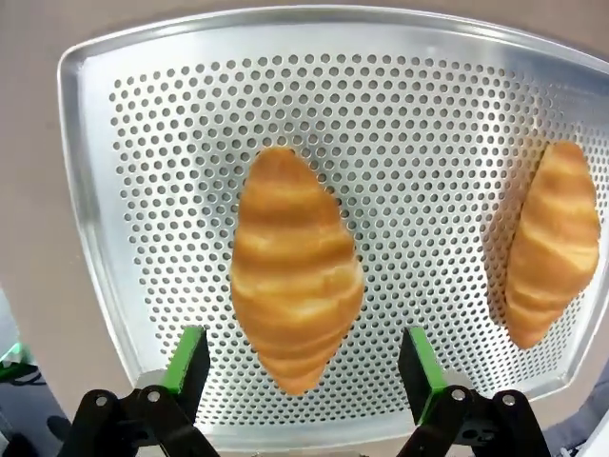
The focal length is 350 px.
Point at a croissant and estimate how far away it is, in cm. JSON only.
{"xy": [296, 271], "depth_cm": 15.5}
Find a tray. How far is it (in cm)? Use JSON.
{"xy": [125, 190], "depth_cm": 17.9}
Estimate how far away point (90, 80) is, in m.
0.154
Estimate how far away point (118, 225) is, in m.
0.186
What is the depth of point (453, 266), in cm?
20.8
